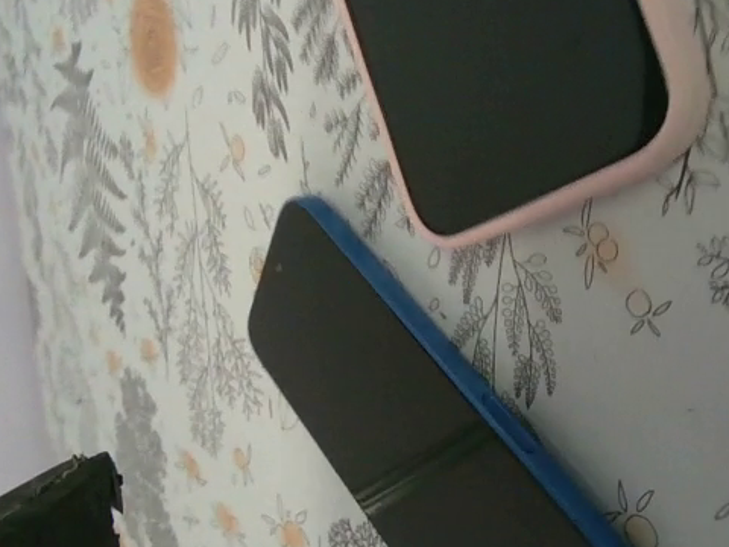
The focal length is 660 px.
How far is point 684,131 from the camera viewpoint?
0.365 feet

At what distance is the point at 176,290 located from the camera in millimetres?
306

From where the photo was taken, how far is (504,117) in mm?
136

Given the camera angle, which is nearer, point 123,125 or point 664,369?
point 664,369

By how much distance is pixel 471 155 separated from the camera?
14.4cm

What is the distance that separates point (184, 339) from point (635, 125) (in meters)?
0.240

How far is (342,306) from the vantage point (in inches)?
7.55

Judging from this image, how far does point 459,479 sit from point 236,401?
134mm

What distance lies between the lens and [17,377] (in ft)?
1.753

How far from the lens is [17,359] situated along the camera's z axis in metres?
0.532

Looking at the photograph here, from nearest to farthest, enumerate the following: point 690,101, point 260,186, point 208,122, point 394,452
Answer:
point 690,101, point 394,452, point 260,186, point 208,122

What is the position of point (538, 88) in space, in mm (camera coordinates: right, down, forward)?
(35, -37, 128)

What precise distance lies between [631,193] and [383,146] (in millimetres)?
75

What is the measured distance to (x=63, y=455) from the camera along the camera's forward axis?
0.519 meters

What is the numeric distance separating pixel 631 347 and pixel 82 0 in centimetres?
31.6

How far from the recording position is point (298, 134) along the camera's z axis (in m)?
0.212

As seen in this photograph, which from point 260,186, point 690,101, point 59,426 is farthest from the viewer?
point 59,426

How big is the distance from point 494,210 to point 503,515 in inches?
2.96

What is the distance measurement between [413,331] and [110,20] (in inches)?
9.11

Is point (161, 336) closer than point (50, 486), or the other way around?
point (50, 486)

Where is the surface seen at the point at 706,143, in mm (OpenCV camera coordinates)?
(63, -24, 115)

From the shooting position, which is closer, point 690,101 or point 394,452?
point 690,101

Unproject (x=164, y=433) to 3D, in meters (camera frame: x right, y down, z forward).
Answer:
(-0.102, 0.082, 0.348)
